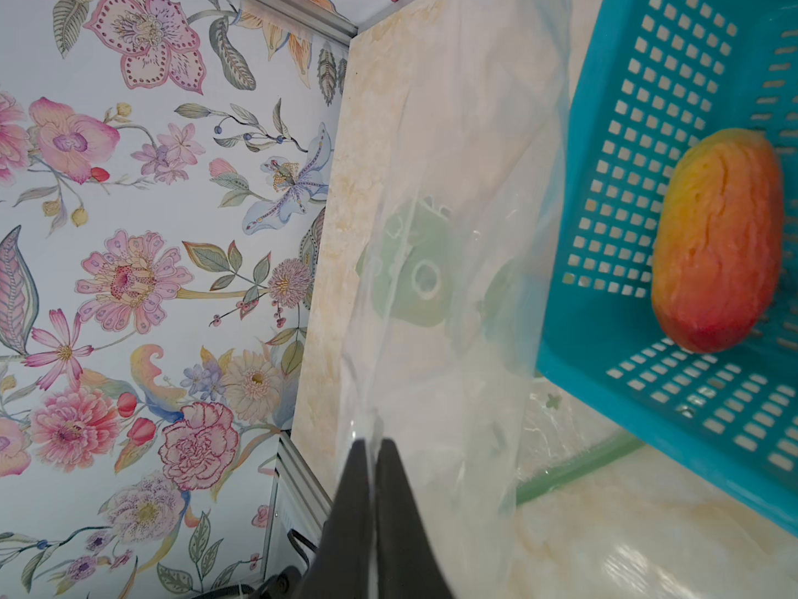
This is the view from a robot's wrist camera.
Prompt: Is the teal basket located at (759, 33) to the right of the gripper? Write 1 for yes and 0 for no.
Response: 1

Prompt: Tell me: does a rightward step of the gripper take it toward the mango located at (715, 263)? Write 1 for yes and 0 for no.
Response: 1

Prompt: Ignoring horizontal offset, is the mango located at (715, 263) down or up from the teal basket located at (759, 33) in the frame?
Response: down

